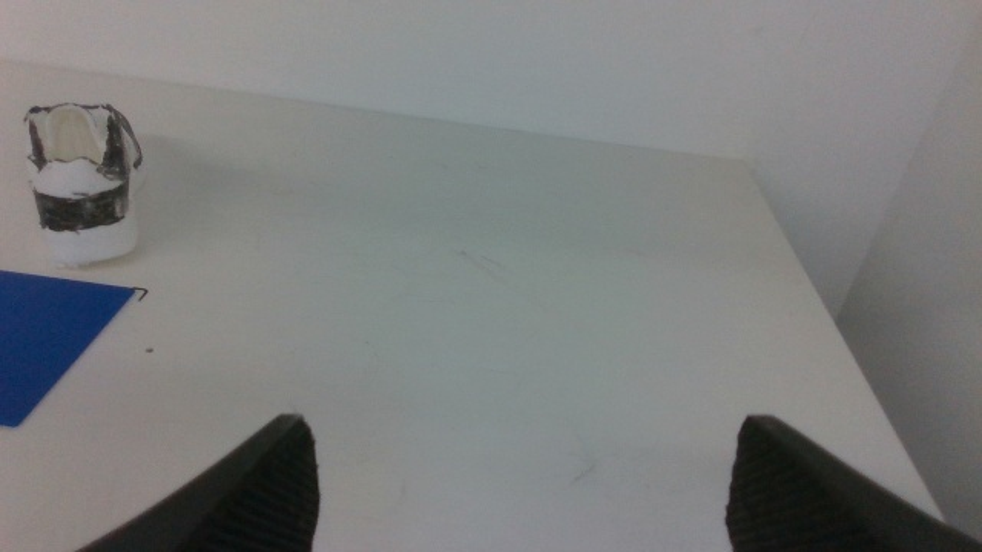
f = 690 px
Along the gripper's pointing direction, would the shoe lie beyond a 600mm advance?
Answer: No.
